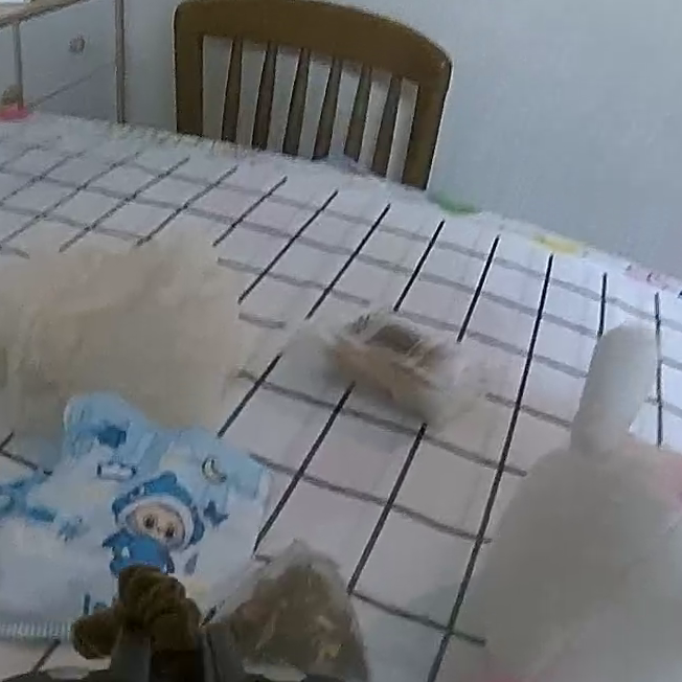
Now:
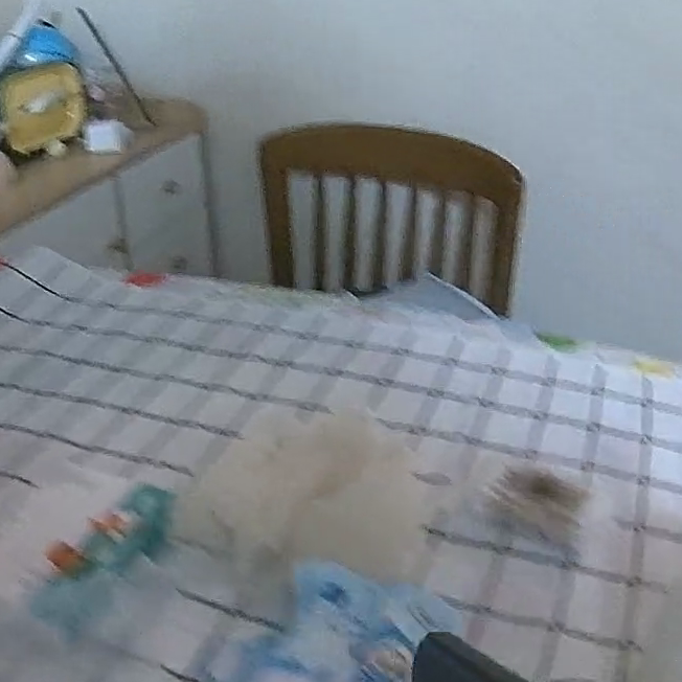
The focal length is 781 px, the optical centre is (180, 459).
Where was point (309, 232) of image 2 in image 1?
[221, 99]
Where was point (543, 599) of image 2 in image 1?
[378, 470]
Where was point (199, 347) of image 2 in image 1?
[44, 179]
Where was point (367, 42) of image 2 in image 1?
out of view
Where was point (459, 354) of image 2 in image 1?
[330, 202]
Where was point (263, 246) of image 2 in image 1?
[171, 109]
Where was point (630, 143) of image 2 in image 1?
[574, 46]
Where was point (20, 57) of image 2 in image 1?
out of view
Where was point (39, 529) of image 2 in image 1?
out of view
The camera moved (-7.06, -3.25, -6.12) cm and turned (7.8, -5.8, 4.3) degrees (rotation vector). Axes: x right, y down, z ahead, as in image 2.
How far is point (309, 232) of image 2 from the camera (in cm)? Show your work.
Same point in image 1: (221, 99)
Lens distortion: too large to triangulate
Estimated depth ≈ 128.5 cm
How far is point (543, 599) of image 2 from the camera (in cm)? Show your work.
Same point in image 1: (378, 470)
Lens distortion: too large to triangulate
Estimated depth ≈ 36.2 cm
